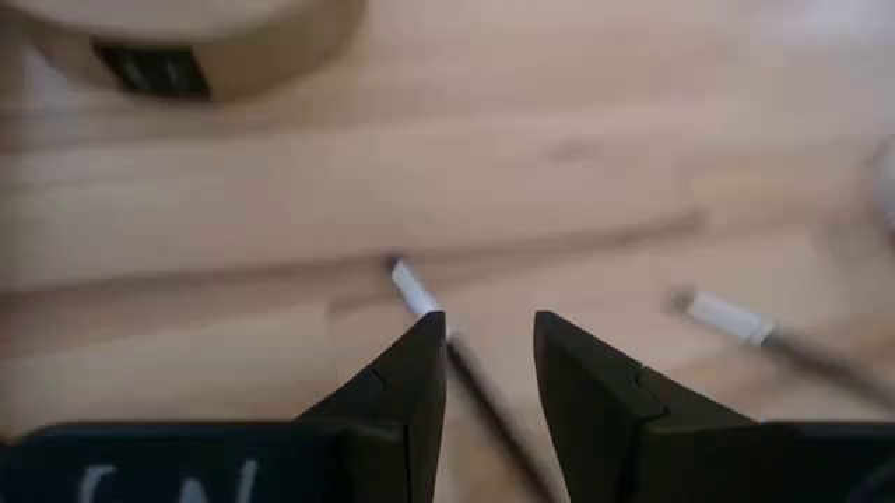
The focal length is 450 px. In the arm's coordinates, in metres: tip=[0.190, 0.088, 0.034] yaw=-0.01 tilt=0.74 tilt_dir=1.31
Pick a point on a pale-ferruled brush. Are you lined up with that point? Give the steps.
Pale-ferruled brush: at (418, 296)
Going straight down, the gripper lands at: (449, 362)
Error right in the image ≈ -0.011 m
Error up in the image ≈ 0.023 m
Image right, in the arm's axes = (cos(yaw), sin(yaw)) = (cos(-0.01), sin(-0.01)) = (1.000, -0.010)
Image up, in the arm's axes = (-sin(yaw), cos(yaw)) = (0.010, 1.000)
Move = error right × image right + error up × image up = -0.011 × (1.000, -0.010) + 0.023 × (0.010, 1.000) = (-0.011, 0.023) m
New position = tip + move = (0.190, 0.088) + (-0.011, 0.023) = (0.179, 0.111) m
Length of the move = √((-0.011)² + 0.023²) = 0.025 m
Lined up (within 0.02 m)? 0.025 ≥ 0.02, so no
